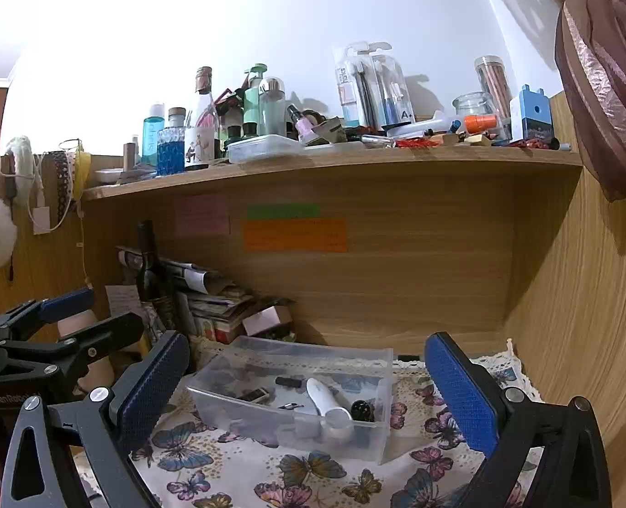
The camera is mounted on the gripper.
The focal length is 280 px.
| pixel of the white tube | [322, 400] |
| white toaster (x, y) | Can't see any white toaster. |
